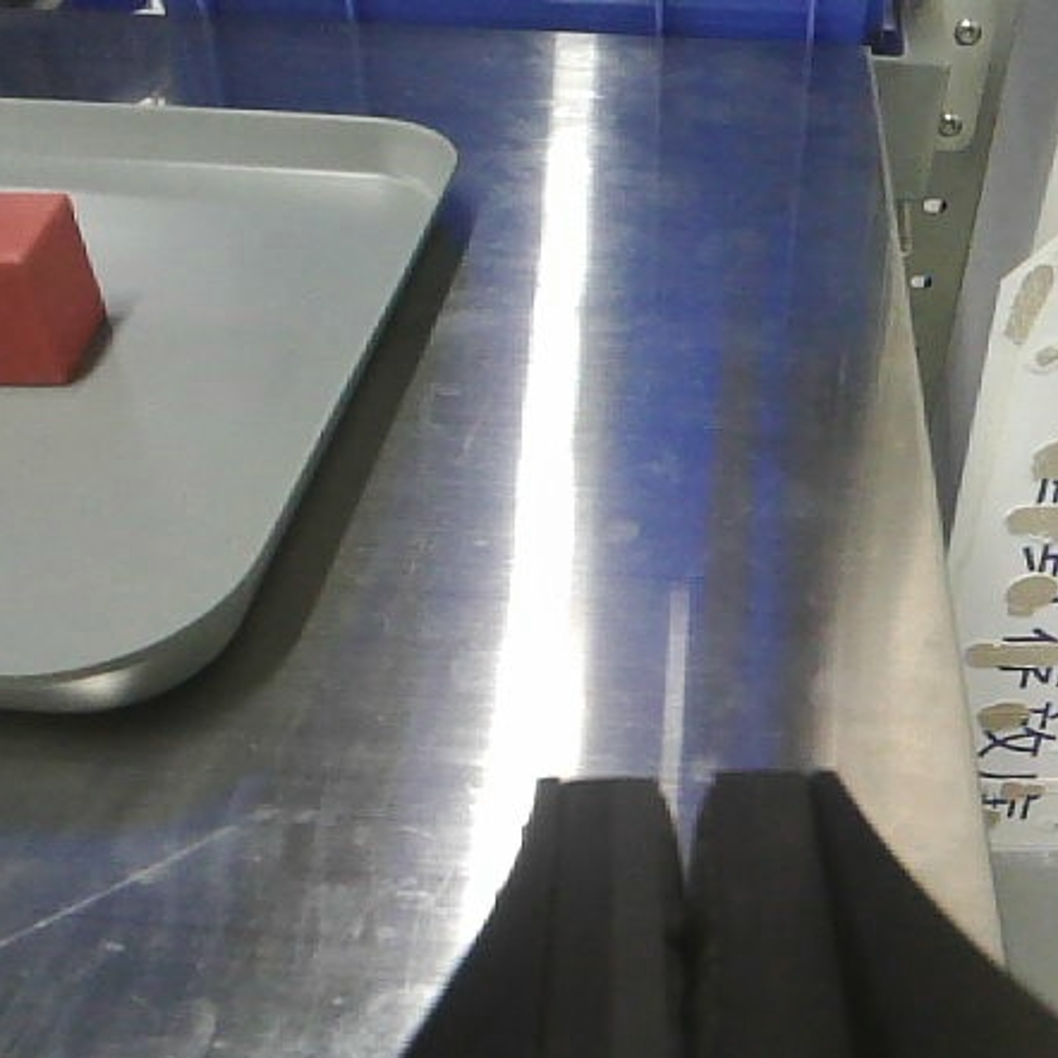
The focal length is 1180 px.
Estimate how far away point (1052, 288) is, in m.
0.80
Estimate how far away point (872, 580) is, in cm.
26.3
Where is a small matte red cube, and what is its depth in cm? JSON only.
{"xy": [8, 288], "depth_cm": 28.2}
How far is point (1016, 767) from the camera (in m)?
1.11
